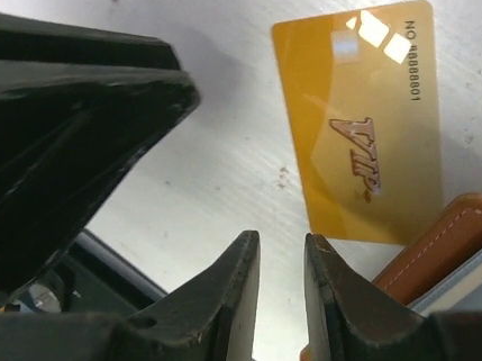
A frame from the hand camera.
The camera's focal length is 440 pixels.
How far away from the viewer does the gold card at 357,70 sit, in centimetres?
14.4 centimetres

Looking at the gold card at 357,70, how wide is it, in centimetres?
5.3 centimetres

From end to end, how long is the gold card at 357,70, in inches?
3.3 inches

